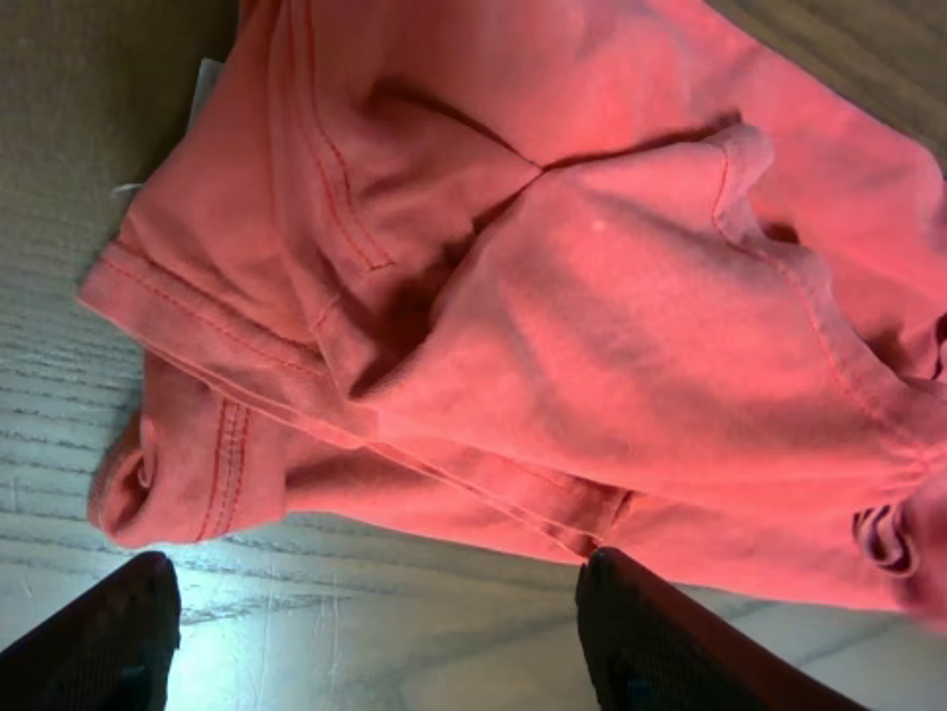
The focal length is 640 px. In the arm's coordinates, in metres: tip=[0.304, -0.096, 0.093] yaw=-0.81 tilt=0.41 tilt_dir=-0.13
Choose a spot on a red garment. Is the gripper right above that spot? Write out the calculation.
Red garment: pixel (508, 218)
Where the gripper would land: (276, 420)
Error right in the picture ≈ 0.066 m
Error up in the picture ≈ 0.053 m
Picture right, in the arm's axes = (cos(yaw), sin(yaw)) = (cos(-0.81), sin(-0.81)) = (0.689, -0.724)
Picture up, in the arm's axes = (-sin(yaw), cos(yaw)) = (0.724, 0.689)
Move = error right × picture right + error up × picture up = 0.066 × (0.689, -0.724) + 0.053 × (0.724, 0.689) = (0.084, -0.011) m
New position = tip + move = (0.304, -0.096) + (0.084, -0.011) = (0.388, -0.107) m
Length of the move = √(0.084² + (-0.011)²) = 0.085 m
Lined up (within 0.02 m)? 0.085 ≥ 0.02, so no
